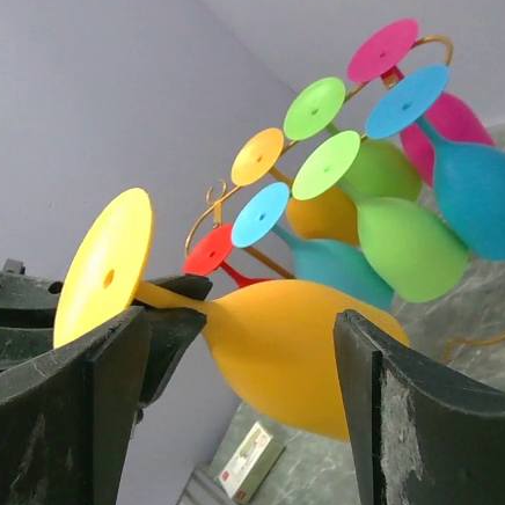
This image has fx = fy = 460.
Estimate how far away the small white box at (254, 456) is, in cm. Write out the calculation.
True size ≈ 11.3 cm
Endpoints: (228, 495), (270, 434)
Size in the image = √((270 − 228)² + (495 − 434)²) = 74 px
Depth = focal length × true size ÷ size in the image = 460 × 11.3 ÷ 74 = 70.2 cm
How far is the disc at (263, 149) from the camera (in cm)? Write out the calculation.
True size ≈ 7.5 cm
Endpoints: (232, 181), (281, 132)
Size in the image = √((281 − 232)² + (181 − 132)²) = 69 px
Depth = focal length × true size ÷ size in the image = 460 × 7.5 ÷ 69 = 50.0 cm
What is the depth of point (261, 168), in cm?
48.2
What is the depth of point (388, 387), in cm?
9.0
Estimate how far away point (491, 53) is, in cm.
65.9
